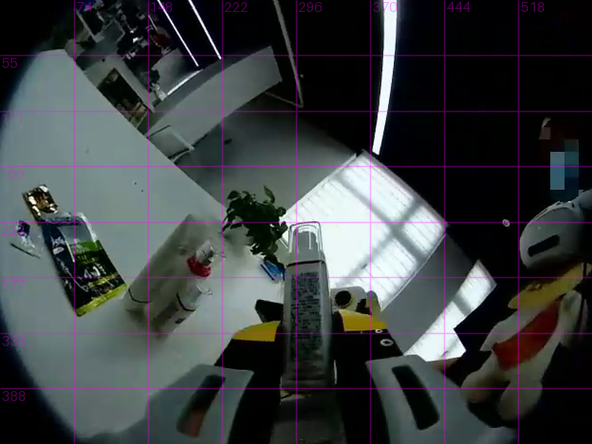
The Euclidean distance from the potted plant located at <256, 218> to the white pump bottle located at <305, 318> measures 2.9 feet.
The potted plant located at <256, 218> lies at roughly 3.2 feet from the camera.
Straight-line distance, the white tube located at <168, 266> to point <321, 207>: 8.3 feet.
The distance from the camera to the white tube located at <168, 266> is 0.7 feet.
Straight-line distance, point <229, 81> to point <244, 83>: 0.9 feet.
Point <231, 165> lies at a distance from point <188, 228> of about 10.4 feet.
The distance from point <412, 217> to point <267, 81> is 9.8 feet.
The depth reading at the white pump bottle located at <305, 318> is 0.3 feet.
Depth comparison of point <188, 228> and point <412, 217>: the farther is point <412, 217>.
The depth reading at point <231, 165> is 10.1 feet.
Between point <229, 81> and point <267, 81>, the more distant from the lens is point <267, 81>.
